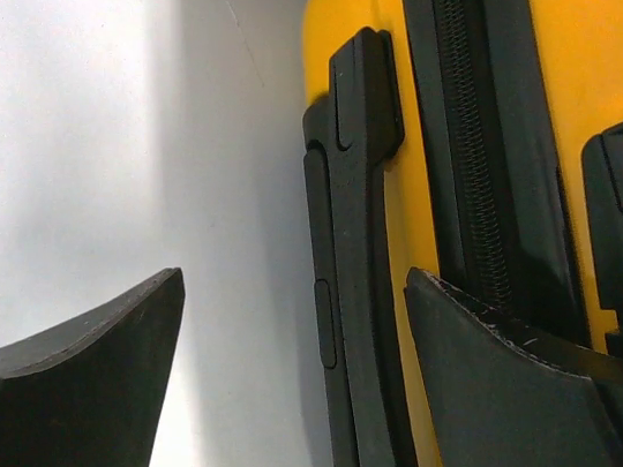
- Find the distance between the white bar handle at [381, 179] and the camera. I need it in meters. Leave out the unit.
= White bar handle not visible
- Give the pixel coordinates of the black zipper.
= [465, 120]
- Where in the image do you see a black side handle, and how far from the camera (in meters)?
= [357, 236], 0.154 m
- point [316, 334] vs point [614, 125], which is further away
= point [316, 334]
